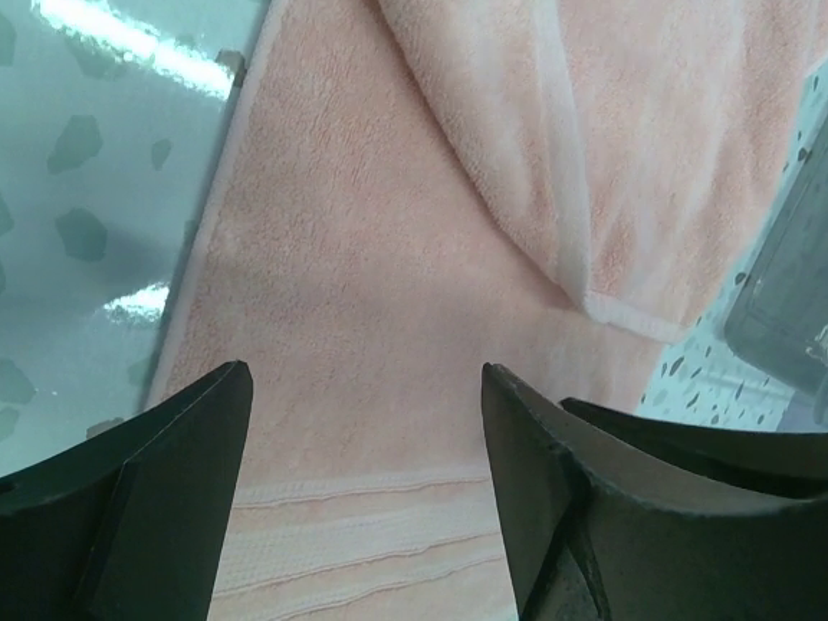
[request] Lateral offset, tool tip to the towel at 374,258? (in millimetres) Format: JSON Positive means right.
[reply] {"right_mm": 1}
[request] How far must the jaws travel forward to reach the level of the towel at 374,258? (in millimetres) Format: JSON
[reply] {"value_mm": 71}
